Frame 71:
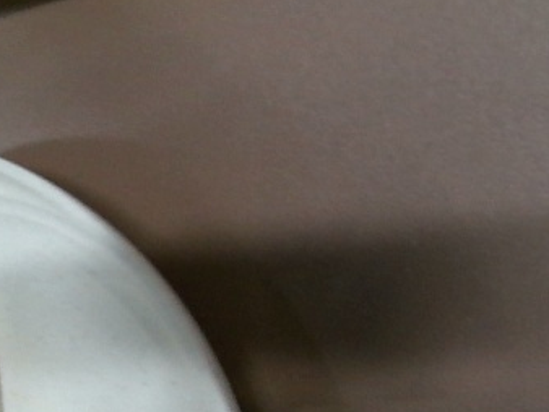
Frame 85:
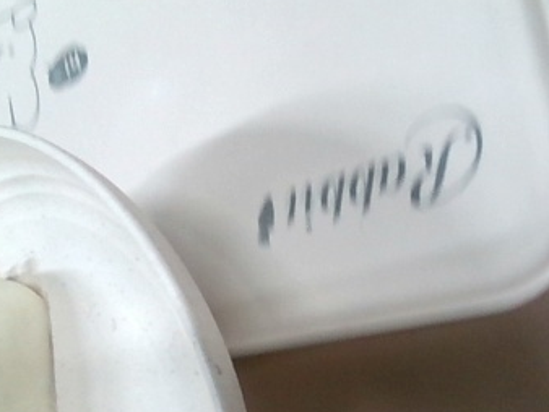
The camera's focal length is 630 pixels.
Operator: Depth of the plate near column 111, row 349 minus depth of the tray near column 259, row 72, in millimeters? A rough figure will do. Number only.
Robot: -53
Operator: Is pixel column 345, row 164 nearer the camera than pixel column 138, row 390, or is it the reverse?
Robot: pixel column 138, row 390
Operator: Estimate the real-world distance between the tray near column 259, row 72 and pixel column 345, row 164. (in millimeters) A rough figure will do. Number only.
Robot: 51
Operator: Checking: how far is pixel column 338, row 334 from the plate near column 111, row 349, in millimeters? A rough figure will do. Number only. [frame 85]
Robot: 77
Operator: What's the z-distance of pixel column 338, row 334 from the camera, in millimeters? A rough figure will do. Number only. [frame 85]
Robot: 217
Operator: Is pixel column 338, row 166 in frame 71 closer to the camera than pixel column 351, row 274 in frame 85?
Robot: Yes
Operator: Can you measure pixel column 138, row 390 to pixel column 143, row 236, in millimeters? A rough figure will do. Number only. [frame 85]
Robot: 55
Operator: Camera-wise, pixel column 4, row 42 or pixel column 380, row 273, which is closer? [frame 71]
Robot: pixel column 380, row 273
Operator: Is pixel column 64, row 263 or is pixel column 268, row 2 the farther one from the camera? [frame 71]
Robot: pixel column 64, row 263
